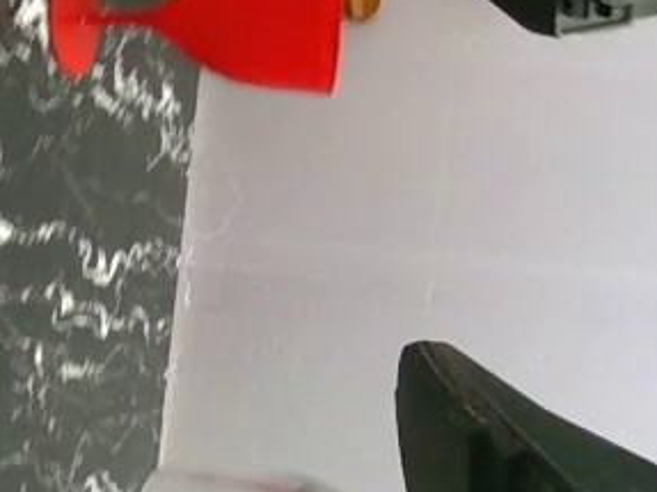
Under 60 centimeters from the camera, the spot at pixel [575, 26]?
Yep
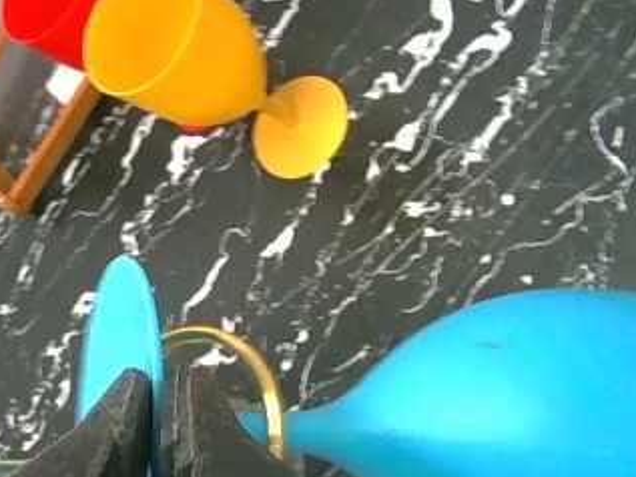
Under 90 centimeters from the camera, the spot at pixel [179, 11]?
Yep
